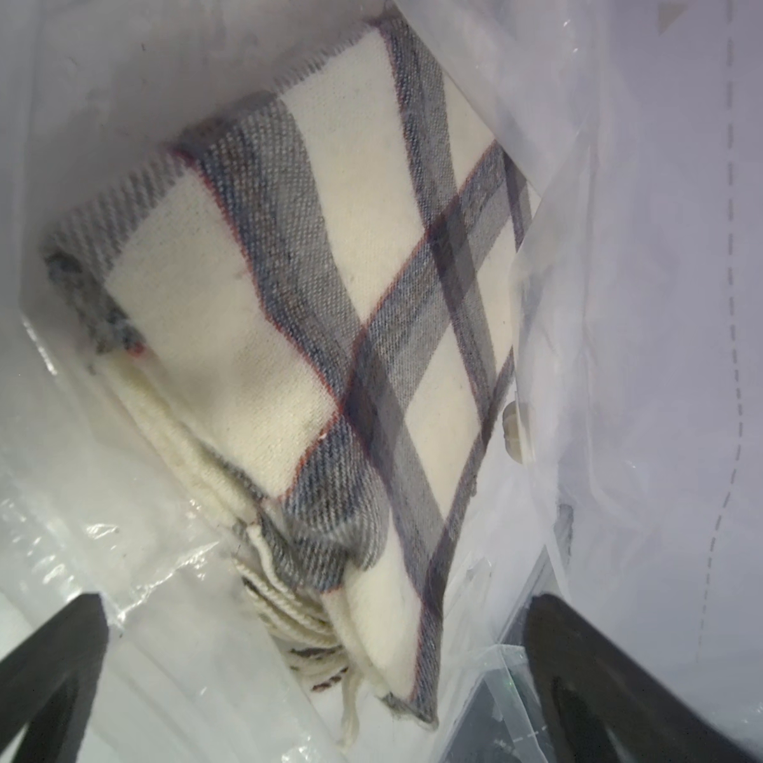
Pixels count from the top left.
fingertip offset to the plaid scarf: left 1.3cm, then up 5.4cm, then forward 6.8cm
